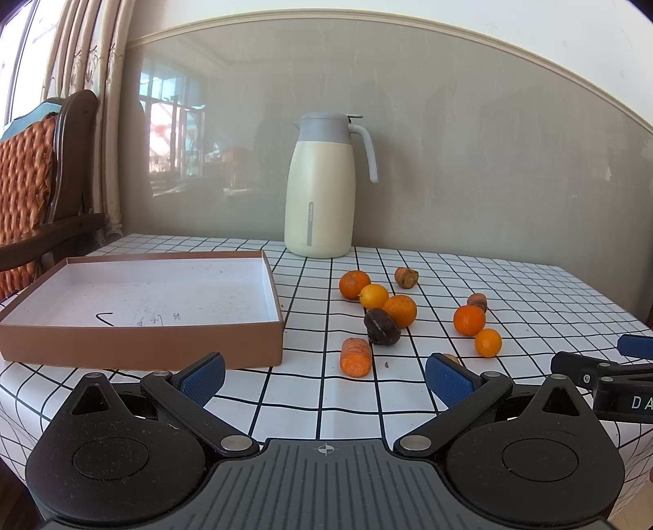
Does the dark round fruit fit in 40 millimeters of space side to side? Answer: yep
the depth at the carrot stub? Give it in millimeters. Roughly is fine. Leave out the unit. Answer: 255
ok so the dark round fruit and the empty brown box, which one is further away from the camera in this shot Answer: dark round fruit
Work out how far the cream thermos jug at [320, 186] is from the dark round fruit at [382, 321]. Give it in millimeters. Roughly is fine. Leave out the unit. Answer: 309
